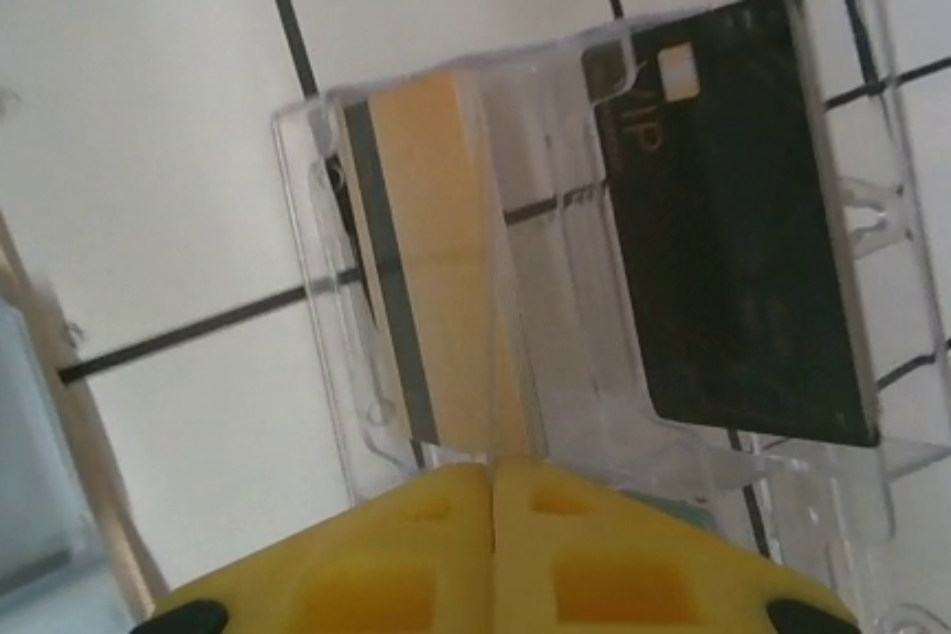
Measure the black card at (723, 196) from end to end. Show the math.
Physical size ≈ 8.7 cm
Endpoints: (688, 19), (770, 431)
Size in pixels = sqrt((770 - 688)^2 + (431 - 19)^2) = 420 px
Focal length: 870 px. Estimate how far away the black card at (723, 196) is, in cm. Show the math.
Depth = focal length * physical size / size in pixels = 870 * 8.7 / 420 = 18.0 cm
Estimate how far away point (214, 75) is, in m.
0.212
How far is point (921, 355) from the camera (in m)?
0.314
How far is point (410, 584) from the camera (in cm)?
6.9
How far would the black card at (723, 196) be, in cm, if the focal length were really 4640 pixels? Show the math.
Depth = focal length * physical size / size in pixels = 4640 * 8.7 / 420 = 96.1 cm
